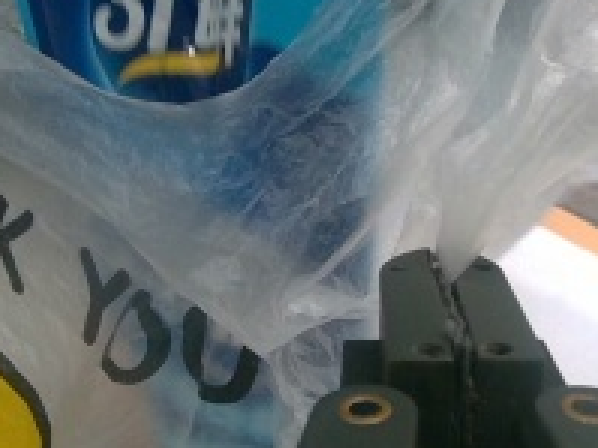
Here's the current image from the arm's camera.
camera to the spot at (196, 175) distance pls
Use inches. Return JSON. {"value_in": 5.9}
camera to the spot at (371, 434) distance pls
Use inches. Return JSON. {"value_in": 2.6}
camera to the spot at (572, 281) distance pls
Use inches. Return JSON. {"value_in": 16.0}
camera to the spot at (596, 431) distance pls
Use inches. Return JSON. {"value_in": 2.5}
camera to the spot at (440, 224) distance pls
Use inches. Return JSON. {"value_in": 4.8}
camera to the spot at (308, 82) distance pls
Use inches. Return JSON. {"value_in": 5.0}
